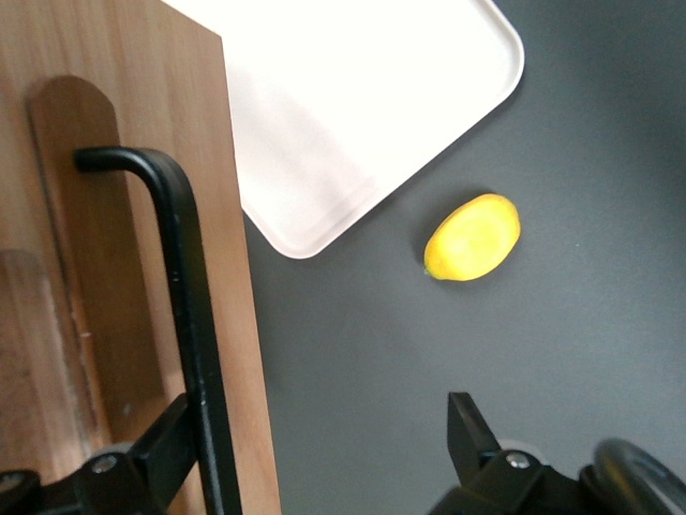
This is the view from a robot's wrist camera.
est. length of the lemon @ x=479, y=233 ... 3.3in.
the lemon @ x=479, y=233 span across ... 2.1in.
